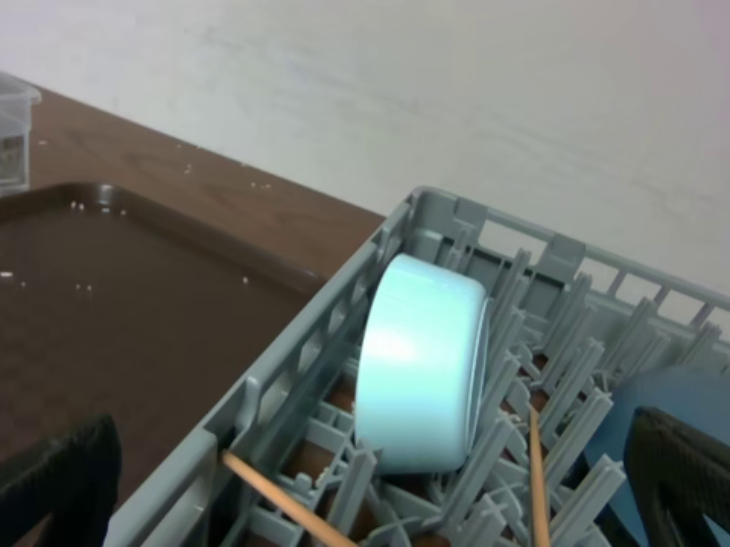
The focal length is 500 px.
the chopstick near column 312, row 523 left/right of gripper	left
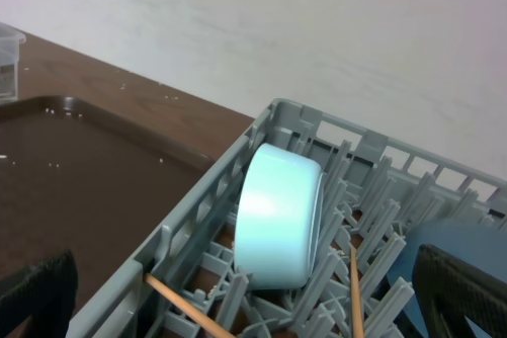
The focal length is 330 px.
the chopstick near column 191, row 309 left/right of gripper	left
